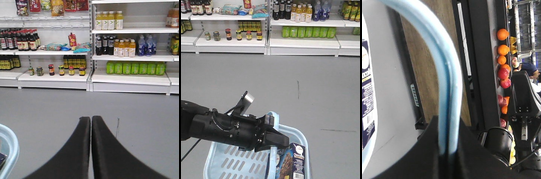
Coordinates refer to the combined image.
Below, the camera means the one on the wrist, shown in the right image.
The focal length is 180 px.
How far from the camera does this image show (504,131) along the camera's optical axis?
1.400ft

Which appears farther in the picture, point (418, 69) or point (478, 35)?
point (418, 69)

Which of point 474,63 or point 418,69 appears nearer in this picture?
point 474,63

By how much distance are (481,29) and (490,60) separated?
18.5 centimetres

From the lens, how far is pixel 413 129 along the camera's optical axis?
1.625 m

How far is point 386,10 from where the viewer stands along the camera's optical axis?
4.374ft

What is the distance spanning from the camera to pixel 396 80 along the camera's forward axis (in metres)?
1.425

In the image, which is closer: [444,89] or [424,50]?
[444,89]

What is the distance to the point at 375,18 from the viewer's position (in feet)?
4.075

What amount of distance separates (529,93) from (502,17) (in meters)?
1.402

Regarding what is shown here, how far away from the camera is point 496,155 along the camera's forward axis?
1.281ft

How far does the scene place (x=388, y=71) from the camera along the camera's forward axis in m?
1.349

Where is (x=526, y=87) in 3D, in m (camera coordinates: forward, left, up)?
(0.333, -0.133, 0.004)

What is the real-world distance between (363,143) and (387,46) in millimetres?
1227

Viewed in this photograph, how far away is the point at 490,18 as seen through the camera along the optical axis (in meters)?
1.271

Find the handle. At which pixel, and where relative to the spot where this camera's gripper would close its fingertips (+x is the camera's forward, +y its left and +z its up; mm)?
(444,74), offset (-40, 0, 31)

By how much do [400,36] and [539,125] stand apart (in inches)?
53.93

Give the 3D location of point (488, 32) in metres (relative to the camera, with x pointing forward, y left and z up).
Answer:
(1.022, -0.205, 0.316)

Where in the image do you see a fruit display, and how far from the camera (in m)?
(502, 60), 1.535 m
